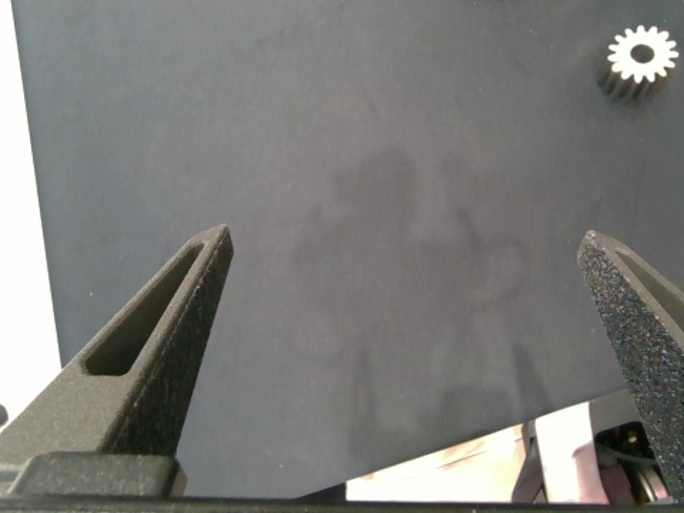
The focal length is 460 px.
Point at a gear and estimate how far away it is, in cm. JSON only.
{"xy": [641, 57], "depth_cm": 30.4}
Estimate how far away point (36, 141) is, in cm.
39.9
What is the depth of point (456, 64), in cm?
34.7
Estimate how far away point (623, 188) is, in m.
0.306
